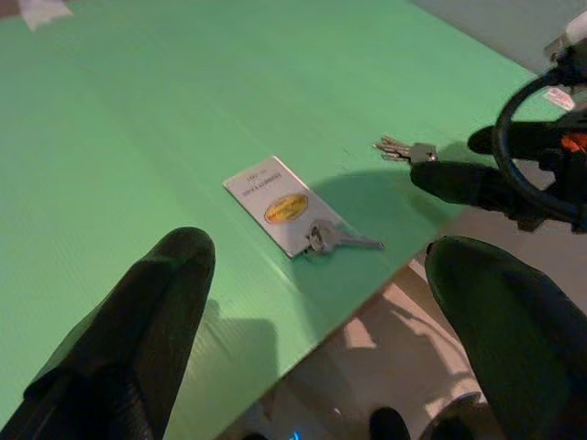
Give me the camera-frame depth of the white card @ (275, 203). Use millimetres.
273
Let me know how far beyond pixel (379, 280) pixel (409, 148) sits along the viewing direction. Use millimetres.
58
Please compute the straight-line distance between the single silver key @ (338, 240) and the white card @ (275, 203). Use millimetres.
53
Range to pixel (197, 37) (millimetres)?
377
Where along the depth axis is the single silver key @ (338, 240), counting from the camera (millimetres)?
261
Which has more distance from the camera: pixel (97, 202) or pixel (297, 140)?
pixel (297, 140)
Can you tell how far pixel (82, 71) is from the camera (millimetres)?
339
